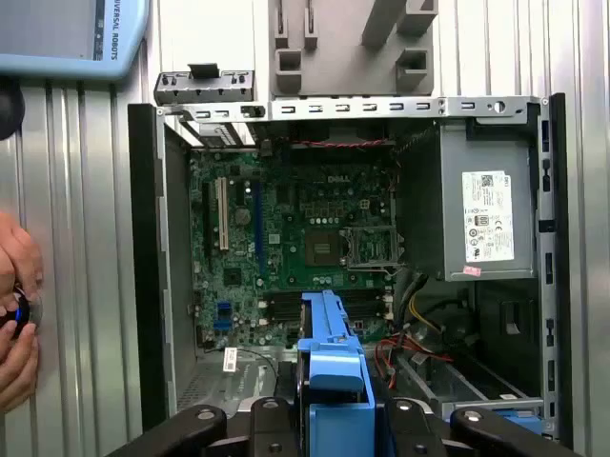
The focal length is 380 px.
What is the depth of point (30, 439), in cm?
47.2
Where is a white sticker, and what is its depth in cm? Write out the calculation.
Pixel: (486, 189)
Edges: (486, 171), (490, 261)
Span in the image = √((490 - 486)² + (261 - 171)²) = 90 px
True span ≈ 7.8 cm
Distance = focal length · true span / span in the image = 380 · 7.8 / 90 = 32.9 cm
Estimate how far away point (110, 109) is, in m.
0.467
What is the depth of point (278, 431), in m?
0.096
